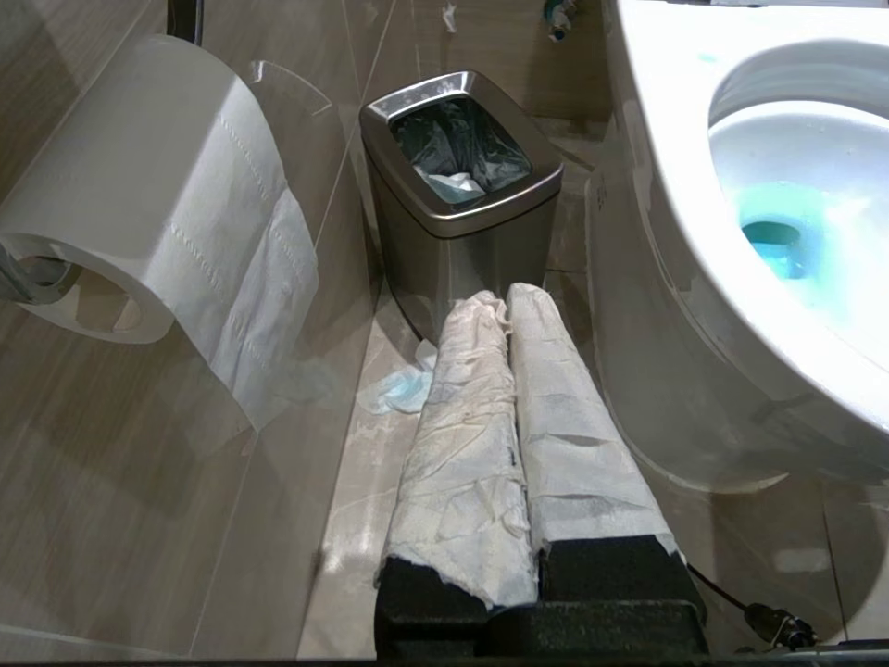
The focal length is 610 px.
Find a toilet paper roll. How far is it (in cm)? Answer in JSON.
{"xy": [153, 200], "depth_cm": 20.5}
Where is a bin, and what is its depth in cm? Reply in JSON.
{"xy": [466, 242], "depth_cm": 65.2}
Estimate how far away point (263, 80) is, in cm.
46.6
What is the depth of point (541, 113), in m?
1.145
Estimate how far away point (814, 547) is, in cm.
71.5
